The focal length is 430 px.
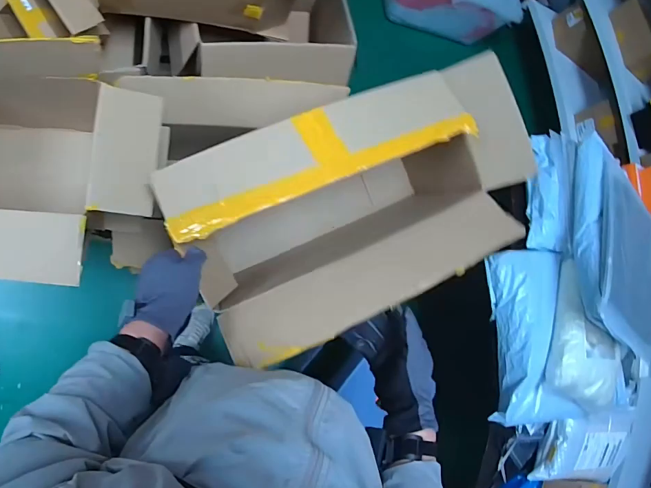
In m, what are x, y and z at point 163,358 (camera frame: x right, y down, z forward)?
(-0.199, 0.146, 0.489)

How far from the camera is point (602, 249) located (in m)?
0.794

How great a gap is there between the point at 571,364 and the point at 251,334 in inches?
28.52

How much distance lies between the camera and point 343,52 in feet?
3.292

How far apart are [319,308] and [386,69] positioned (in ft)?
5.225

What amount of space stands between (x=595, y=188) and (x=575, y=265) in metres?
0.186

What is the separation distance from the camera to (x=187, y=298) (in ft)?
1.828

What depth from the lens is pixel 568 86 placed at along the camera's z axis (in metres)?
1.695

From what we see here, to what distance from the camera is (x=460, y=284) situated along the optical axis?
1.059 m

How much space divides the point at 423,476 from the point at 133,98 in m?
0.738

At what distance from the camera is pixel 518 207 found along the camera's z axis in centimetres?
97.3

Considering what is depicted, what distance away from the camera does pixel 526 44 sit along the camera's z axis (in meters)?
1.893

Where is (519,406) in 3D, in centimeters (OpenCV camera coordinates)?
(46.6, 35.3, 85.0)

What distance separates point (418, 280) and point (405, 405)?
18.1 centimetres

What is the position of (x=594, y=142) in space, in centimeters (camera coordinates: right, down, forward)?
(73.2, -25.7, 92.9)

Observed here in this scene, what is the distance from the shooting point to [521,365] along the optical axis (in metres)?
0.861

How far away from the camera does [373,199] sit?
0.958 metres
